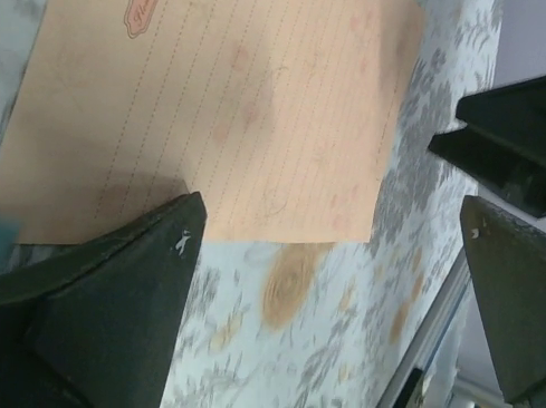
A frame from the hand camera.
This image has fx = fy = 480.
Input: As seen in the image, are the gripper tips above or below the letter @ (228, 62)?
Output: below
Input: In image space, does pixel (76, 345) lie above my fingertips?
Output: no
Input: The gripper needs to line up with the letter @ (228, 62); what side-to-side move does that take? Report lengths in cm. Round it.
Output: 3 cm left
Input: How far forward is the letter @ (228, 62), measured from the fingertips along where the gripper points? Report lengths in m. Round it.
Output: 0.04 m
